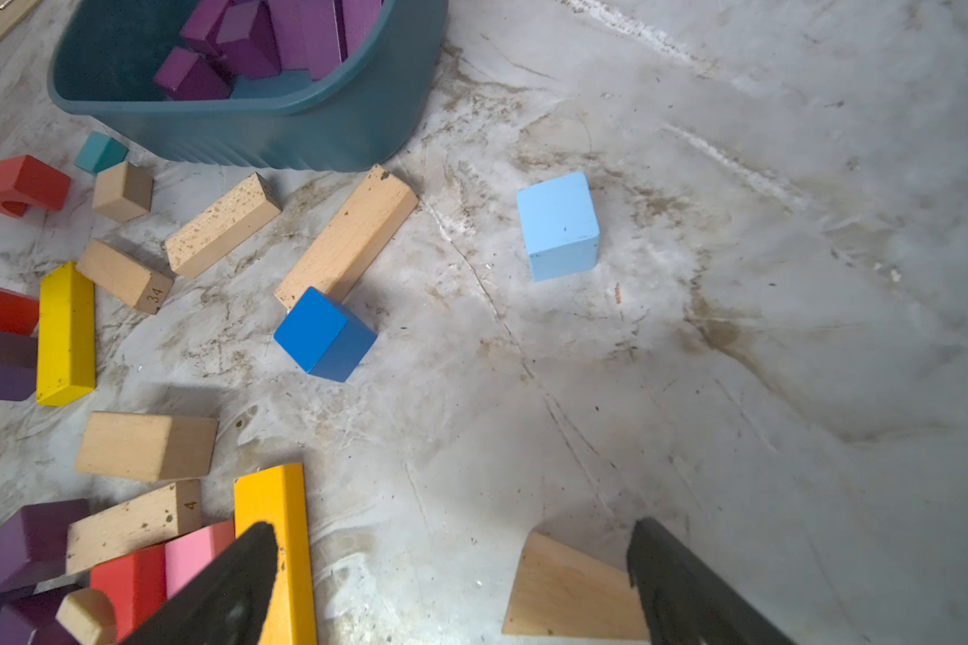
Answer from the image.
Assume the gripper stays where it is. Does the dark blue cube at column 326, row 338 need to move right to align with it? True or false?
true
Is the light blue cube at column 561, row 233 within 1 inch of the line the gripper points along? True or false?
false
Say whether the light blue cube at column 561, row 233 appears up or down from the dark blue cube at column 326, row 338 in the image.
up
